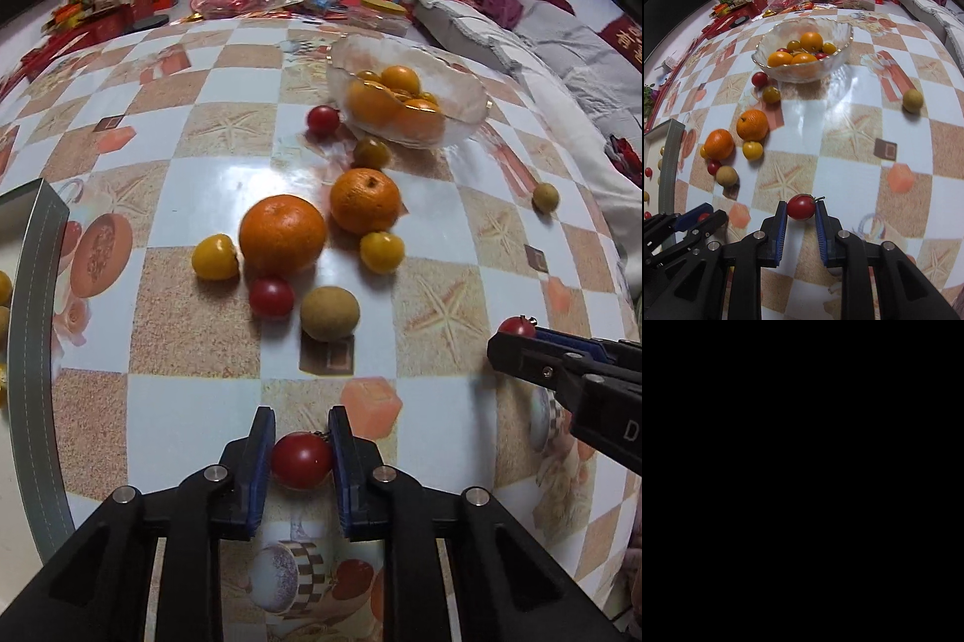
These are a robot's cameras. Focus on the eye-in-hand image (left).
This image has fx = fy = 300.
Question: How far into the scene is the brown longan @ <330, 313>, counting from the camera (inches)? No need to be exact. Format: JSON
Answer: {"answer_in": 5}

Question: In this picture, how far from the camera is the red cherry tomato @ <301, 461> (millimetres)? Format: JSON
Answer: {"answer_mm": 99}

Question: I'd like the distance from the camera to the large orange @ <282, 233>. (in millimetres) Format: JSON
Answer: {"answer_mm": 118}

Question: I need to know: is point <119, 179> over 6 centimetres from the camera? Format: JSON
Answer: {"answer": true}

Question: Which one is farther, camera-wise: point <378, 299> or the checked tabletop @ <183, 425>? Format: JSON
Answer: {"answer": "point <378, 299>"}

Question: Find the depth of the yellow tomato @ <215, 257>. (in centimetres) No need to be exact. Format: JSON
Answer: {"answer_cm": 13}

